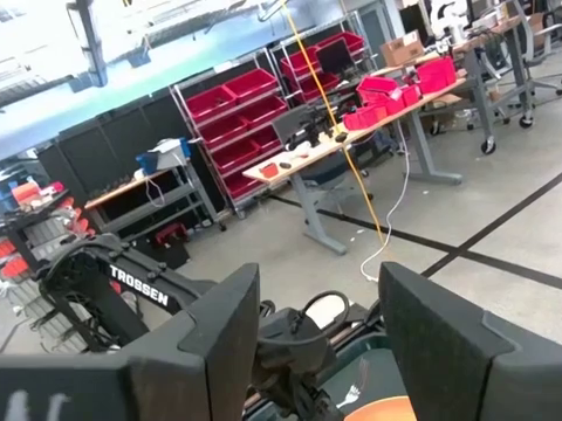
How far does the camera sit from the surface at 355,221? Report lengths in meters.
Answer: It's about 3.36 meters away.
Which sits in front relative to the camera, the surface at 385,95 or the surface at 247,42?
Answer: Pretty sure it's the surface at 385,95.
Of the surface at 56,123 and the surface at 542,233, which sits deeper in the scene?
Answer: I'd go with the surface at 56,123.
